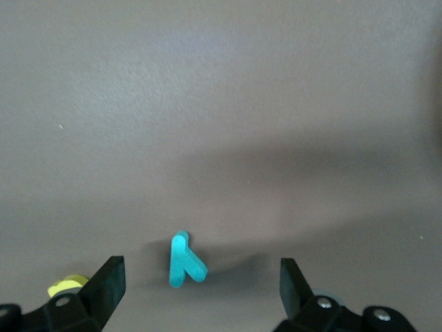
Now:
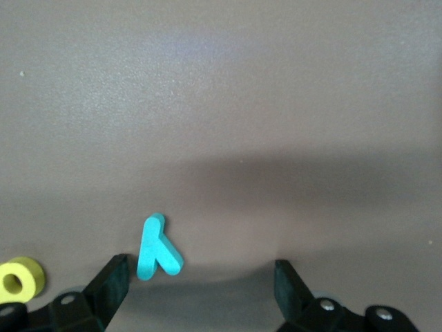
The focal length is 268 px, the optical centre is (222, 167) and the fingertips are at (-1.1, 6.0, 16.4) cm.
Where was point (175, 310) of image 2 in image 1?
[204, 311]
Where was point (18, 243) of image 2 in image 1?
[70, 261]
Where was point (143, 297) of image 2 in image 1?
[178, 302]
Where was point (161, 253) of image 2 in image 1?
[188, 264]
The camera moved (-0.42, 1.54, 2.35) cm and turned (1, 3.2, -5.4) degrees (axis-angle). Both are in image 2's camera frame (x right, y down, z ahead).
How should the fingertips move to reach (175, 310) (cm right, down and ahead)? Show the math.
Match in image 1: (204, 311)
Lens distortion: small
Without the rotation = (204, 311) rotated by (-1, -3.2, 5.4) degrees = (175, 315)
Parallax in y = 315 - 310 = 5 px, too small to triangulate
Depth by eye ≈ 14.9 cm
Right of the camera ≈ -2.7 cm
Down from the camera ≈ 8.1 cm
Offset = (right, down, depth) - fingertips = (-2.7, 8.1, 14.9) - (-1.1, 6.0, 16.4) = (-1.6, 2.1, -1.5) cm
If I closed now, would that point be between the fingertips? no
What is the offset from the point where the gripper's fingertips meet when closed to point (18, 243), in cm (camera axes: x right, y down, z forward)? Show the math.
Match in image 1: (70, 261)
Lens distortion: small
Without the rotation = (70, 261) rotated by (-1, -3.2, 5.4) degrees = (40, 254)
Parallax in x = 40 - 18 = 22 px
Pixels from centre = 40 - 222 = -182 px
Depth = (focal length · move right - pixels from centre · move ahead) / parallax = (268 · (-0.42) - (-182) · 2.35) / 22 = (-112.56 - (-427.7)) / 22 = 315.14 / 22 = 14.3 cm
Right of the camera = (x - centre x) · depth / focal length = (18 - 222) · 14.3 / 268 = -10.9 cm
Down from the camera = (y - centre y) · depth / focal length = (243 - 167) · 14.3 / 268 = 4.1 cm
Offset = (right, down, depth) - fingertips = (-10.9, 4.1, 14.3) - (-1.1, 6.0, 16.4) = (-9.8, -1.9, -2.1) cm
If I closed now, would that point be between the fingertips? no
